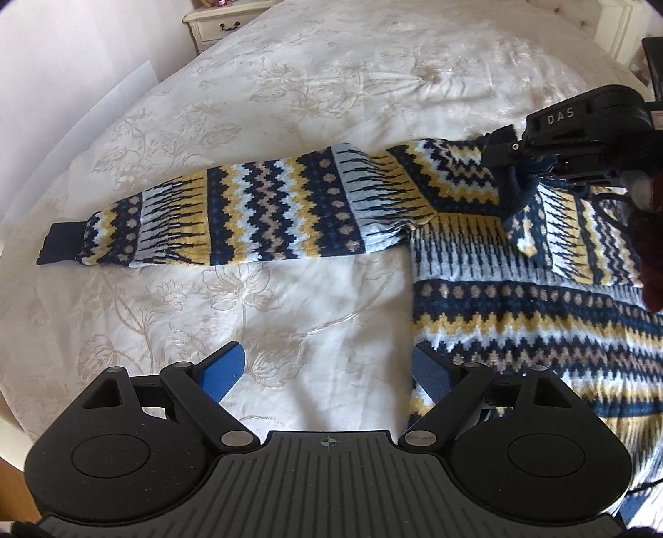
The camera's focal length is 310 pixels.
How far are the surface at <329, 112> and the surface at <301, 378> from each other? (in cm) 34.6cm
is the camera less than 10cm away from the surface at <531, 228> no
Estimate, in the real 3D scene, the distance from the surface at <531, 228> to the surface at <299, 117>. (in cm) 32.2cm
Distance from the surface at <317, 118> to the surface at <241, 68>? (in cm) 22.7cm
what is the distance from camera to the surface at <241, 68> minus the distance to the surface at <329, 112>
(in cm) 6.6cm
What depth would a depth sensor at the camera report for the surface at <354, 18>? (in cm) 61.9cm
